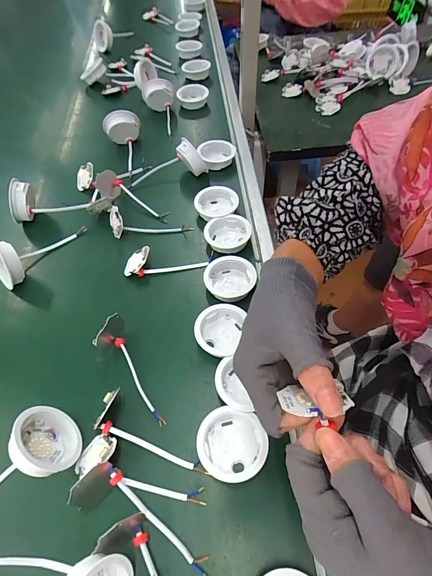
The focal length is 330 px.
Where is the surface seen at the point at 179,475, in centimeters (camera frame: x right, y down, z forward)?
(-3.8, 19.4, 34.4)

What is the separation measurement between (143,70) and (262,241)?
0.552 m

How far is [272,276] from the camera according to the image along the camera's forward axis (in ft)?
0.897

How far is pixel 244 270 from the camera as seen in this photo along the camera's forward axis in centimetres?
48.4

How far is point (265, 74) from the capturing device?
0.916 m

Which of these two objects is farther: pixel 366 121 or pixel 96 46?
pixel 96 46

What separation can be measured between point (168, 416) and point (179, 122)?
63.7 cm

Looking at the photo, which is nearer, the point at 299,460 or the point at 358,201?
the point at 299,460

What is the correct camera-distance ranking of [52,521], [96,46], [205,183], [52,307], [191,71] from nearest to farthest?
[52,521] → [52,307] → [205,183] → [191,71] → [96,46]

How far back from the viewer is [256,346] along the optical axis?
25.0 cm

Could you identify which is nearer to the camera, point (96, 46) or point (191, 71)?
point (191, 71)

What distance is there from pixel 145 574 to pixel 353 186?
0.413 metres

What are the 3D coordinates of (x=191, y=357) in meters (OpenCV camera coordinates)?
(-0.032, 0.090, 0.429)

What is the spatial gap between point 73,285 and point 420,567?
1.586 ft

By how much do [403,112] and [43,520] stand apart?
21.20 inches

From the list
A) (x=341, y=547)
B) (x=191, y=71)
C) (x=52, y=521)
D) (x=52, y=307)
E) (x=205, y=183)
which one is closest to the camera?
(x=341, y=547)

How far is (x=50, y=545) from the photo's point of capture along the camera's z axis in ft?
1.072

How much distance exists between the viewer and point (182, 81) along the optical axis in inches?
34.99

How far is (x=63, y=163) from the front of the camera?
65.8 cm

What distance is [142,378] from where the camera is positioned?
408 mm

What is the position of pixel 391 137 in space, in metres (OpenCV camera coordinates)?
(0.168, -0.144, 0.317)

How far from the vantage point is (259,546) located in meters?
0.316

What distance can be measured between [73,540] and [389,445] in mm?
351
